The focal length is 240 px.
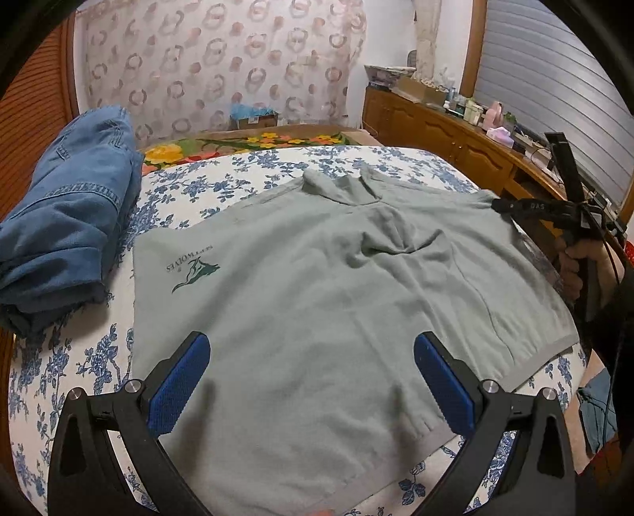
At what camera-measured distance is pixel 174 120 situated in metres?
1.44

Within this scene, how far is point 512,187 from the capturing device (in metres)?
0.88

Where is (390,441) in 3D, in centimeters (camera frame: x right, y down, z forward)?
(4.5, 9.6, 10.6)

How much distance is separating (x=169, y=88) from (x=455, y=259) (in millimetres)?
2053

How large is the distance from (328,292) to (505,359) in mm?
156

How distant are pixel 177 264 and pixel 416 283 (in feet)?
0.62

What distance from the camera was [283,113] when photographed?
1722 millimetres

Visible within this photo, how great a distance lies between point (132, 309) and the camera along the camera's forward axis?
0.15 metres

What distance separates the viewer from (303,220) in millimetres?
224

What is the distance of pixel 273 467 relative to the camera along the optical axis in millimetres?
97

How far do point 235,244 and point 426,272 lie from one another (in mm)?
159

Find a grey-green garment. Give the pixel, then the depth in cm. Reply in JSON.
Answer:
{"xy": [337, 286], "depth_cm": 17.9}

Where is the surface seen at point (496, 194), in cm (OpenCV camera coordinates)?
(100.5, -40.0, 99.1)

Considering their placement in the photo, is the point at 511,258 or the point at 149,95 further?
the point at 149,95

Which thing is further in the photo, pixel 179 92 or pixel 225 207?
pixel 179 92

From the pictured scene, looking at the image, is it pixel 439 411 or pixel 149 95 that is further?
pixel 149 95

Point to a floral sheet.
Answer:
(79, 357)

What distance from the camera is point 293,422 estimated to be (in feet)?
0.38

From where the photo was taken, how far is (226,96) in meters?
1.46

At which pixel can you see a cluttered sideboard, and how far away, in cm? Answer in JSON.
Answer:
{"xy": [448, 131], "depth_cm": 115.7}
